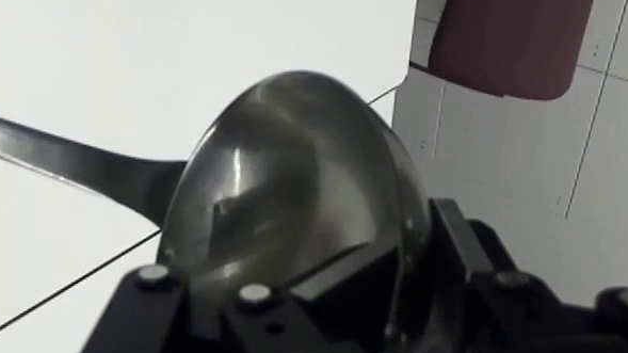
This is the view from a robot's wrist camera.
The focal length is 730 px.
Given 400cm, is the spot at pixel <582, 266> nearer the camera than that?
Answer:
Yes
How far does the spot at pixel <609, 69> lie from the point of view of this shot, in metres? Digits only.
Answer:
1.546
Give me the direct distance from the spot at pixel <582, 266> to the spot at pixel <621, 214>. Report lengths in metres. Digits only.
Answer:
0.185
